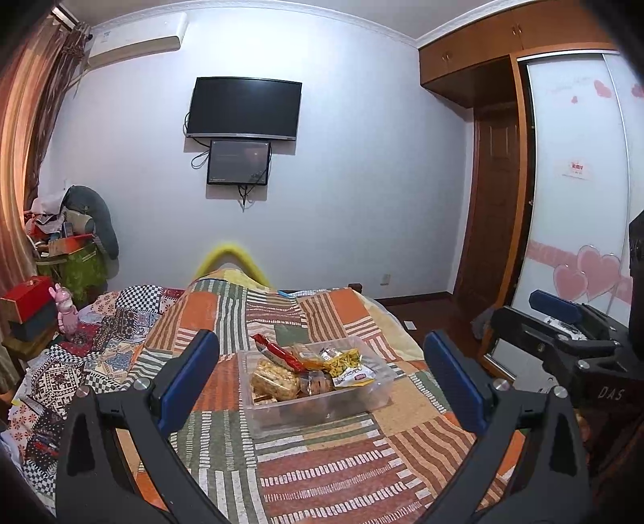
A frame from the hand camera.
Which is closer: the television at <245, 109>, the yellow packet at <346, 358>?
yellow packet
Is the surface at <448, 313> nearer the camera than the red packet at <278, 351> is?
nope
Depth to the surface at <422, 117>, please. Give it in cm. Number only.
178.1
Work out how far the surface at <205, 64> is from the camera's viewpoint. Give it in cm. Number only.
117.0
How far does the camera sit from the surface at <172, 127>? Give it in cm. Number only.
125.2
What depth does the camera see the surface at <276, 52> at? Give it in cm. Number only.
129.5
